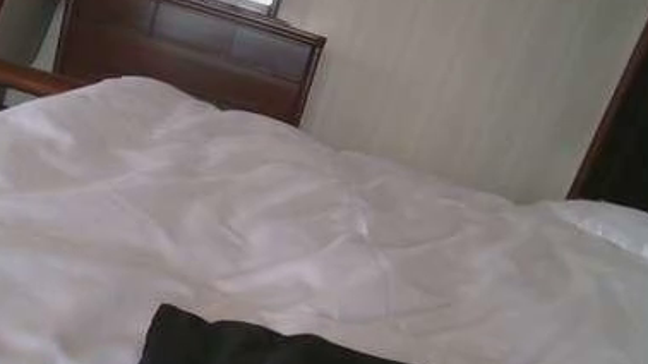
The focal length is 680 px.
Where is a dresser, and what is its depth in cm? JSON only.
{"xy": [131, 26], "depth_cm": 301.0}
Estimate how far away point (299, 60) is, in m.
3.047
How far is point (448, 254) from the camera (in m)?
0.853
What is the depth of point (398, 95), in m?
3.541
